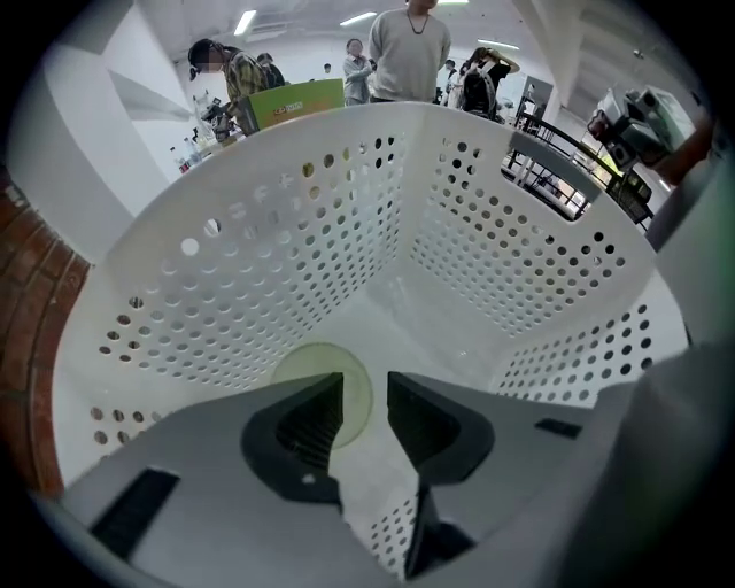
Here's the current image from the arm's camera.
* **estimated depth of the point at (405,155):** 0.137 m
* **white basket (x, y):** (287,253)
